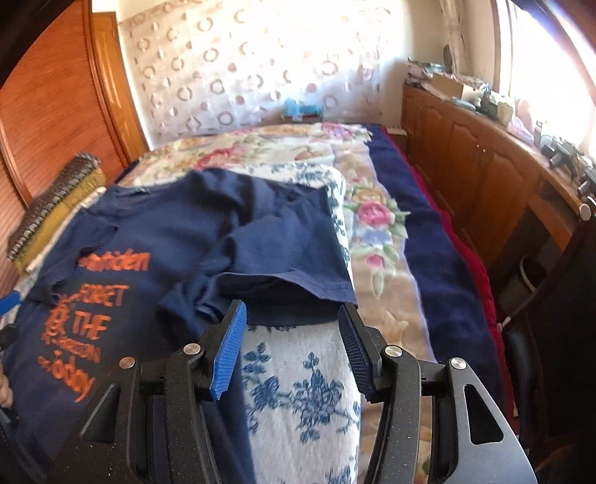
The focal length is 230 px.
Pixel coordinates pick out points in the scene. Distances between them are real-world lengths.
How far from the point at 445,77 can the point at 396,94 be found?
2.114ft

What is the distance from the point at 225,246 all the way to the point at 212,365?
0.360 feet

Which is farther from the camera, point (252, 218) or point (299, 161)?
point (299, 161)

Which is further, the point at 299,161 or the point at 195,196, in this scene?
the point at 299,161

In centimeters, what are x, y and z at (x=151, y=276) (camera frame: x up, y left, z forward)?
(-3.0, 14.1, 19.8)

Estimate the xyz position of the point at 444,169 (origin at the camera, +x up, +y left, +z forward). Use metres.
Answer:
(0.493, -0.974, 1.181)

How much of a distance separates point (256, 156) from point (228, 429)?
1.041 m

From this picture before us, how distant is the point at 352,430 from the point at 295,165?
1.040ft

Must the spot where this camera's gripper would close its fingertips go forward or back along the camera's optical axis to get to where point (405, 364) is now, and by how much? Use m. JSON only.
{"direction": "back", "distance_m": 0.063}

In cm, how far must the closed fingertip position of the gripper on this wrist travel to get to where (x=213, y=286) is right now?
5.8

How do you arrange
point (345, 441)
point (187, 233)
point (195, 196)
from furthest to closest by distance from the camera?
point (195, 196)
point (187, 233)
point (345, 441)

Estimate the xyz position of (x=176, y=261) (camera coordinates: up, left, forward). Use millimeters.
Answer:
(-14, 115, 208)

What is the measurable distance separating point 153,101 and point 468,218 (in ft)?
8.671

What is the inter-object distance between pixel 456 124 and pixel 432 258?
3.394 ft

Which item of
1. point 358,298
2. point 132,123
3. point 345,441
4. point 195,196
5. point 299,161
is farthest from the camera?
point 132,123

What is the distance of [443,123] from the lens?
1056 mm

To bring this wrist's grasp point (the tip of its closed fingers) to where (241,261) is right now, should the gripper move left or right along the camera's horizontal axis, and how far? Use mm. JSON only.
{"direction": "left", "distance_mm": 37}

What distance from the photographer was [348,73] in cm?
141.6

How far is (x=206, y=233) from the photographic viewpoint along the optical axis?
0.231 m

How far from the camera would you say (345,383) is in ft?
0.414

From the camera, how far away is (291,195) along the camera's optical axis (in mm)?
243

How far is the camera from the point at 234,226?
0.232 meters

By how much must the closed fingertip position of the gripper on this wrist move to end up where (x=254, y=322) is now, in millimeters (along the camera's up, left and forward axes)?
(-19, 29, 32)

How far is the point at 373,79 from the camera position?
1420mm

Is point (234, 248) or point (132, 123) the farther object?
point (132, 123)

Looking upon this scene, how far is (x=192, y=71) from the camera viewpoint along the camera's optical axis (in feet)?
4.553

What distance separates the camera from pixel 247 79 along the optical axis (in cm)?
149.9
